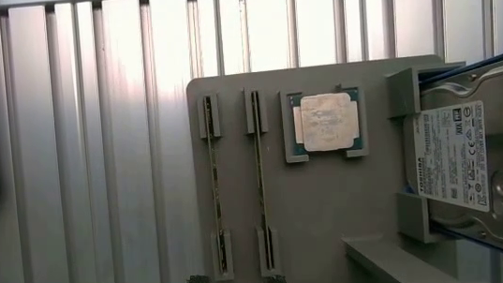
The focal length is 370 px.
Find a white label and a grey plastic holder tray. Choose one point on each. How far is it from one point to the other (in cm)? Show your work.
White label: at (459, 156), depth ≈ 22.1 cm
Grey plastic holder tray: at (315, 217), depth ≈ 29.8 cm
Gap in the image plane ≈ 8.1 cm
Depth gap = 29.8 - 22.1 = 7.7 cm
Distance = √(gap in the image plane² + depth gap²) = √(8.1² + 7.7²) = 11.2 cm
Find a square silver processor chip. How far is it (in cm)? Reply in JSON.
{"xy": [326, 122], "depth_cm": 28.3}
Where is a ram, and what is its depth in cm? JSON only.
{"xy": [260, 180], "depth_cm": 29.4}
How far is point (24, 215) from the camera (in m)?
0.313
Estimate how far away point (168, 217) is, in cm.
30.9
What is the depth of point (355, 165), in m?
0.295
